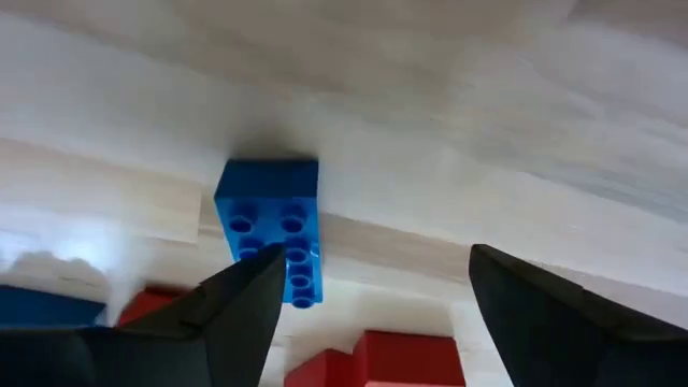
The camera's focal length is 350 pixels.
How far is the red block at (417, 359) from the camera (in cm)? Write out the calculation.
Physical size ~ 6.7 cm
Opposite edges: (354, 359), (459, 359)
Size in the image = 459 - 354 = 105 px
Distance = focal length * physical size / size in the image = 350 * 6.7 / 105 = 22.3 cm
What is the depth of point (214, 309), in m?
0.063
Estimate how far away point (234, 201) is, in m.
0.108
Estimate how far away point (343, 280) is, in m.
0.178
